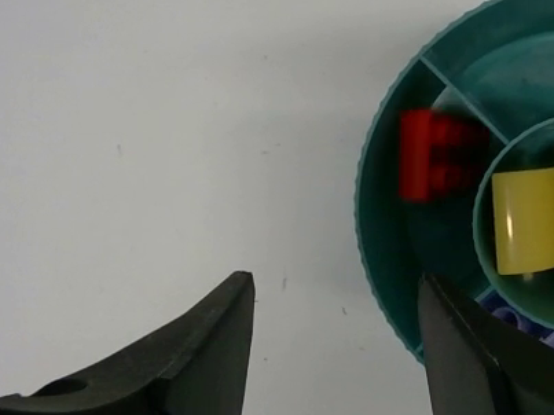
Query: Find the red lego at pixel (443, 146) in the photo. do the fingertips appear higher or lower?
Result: The fingertips are lower in the photo.
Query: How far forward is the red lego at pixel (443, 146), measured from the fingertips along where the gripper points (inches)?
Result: Only counting the approach direction, the red lego at pixel (443, 146) is forward of the fingertip plane by 2.6 in.
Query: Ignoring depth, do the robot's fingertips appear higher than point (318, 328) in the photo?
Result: Yes.
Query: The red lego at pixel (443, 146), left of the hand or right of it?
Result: From the hand's current position, the red lego at pixel (443, 146) is to the right.
